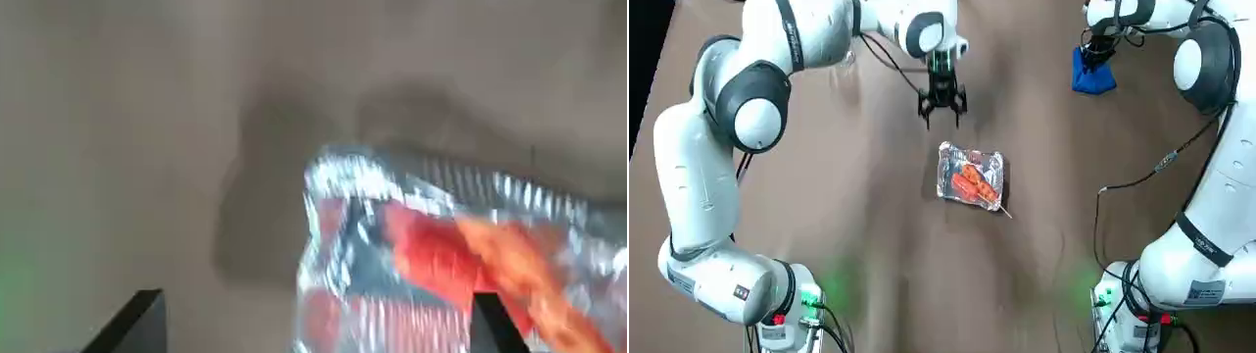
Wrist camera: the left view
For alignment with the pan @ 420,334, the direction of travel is right.
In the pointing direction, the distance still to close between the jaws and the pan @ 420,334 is fourteen centimetres.
